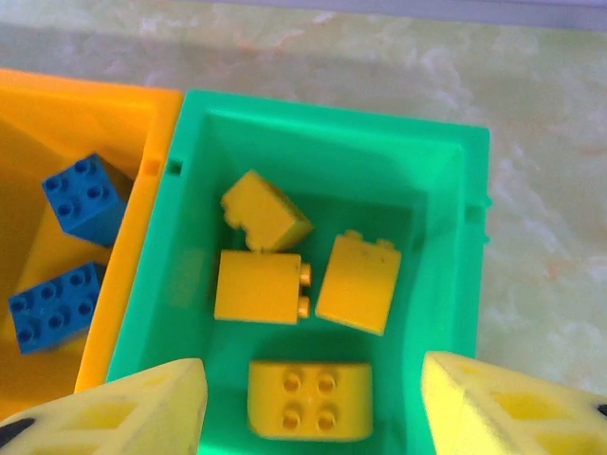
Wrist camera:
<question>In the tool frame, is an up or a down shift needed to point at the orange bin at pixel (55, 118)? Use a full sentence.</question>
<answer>In gripper coordinates, the vertical direction toward the orange bin at pixel (55, 118) is up.</answer>
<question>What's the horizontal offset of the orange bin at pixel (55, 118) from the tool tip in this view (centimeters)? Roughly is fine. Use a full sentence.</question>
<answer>To be in line with the orange bin at pixel (55, 118), the fingertips should slide 12 cm left.</answer>
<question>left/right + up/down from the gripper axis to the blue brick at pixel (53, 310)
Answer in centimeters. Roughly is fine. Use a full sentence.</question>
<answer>The sideways and vertical offset from the gripper's axis to the blue brick at pixel (53, 310) is 13 cm left and 5 cm down.</answer>
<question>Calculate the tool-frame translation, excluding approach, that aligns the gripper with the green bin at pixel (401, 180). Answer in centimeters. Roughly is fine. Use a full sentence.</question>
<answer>To line the gripper up with the green bin at pixel (401, 180) in its own frame, it should move 4 cm right and 2 cm up.</answer>
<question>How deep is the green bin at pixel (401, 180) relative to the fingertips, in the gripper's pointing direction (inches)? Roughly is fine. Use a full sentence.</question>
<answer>The forward offset of the green bin at pixel (401, 180) from the gripper's fingertips along the approach axis is 4 in.</answer>
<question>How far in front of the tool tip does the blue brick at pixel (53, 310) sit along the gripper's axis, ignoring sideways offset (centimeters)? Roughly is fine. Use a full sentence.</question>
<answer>For the fingertips to be even with the blue brick at pixel (53, 310), the arm must advance 8 cm.</answer>
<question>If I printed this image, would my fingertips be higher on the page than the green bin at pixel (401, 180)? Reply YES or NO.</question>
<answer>NO.</answer>
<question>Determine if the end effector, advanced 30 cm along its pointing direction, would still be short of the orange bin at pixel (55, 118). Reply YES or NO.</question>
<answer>NO</answer>
